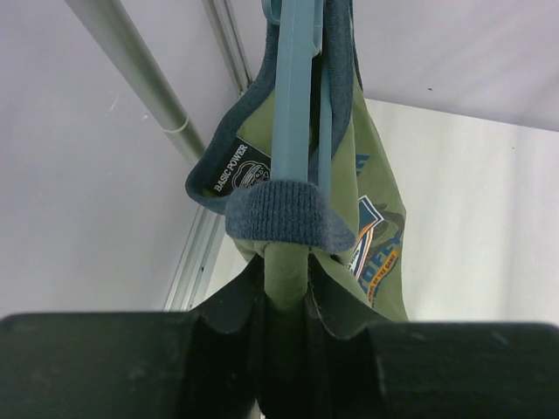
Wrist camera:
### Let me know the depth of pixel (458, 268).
about 519 mm

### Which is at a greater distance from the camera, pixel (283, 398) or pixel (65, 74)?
pixel (65, 74)

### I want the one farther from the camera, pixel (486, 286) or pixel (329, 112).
pixel (486, 286)

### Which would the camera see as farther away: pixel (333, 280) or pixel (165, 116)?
pixel (165, 116)

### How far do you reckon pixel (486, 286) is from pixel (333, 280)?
about 506 mm

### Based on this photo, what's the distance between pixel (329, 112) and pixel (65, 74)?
about 274 mm

